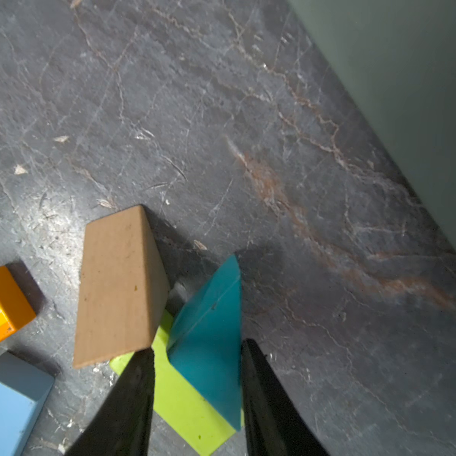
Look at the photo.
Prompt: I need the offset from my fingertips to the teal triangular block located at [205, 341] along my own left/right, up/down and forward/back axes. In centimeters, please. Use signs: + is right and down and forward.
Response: +0.3, -1.1, +0.1

